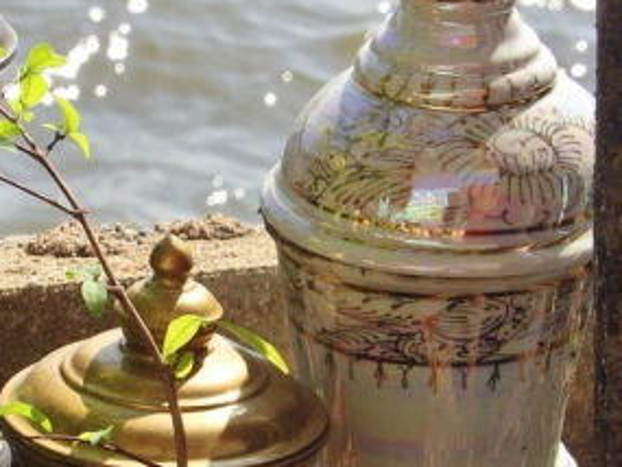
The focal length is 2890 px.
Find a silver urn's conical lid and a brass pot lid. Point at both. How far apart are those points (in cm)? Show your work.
Silver urn's conical lid: pixel (446, 94), depth ~ 83.4 cm
Brass pot lid: pixel (136, 400), depth ~ 80.7 cm
Offset across the image ~ 12.4 cm
Depth offset = 83.4 - 80.7 = 2.7 cm
Straight-line distance = sqrt(offset across the image**2 + depth offset**2) = sqrt(12.4**2 + 2.7**2) = 12.7 cm
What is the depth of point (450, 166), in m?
0.823
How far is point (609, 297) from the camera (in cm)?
68.2
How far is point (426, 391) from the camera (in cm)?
83.4
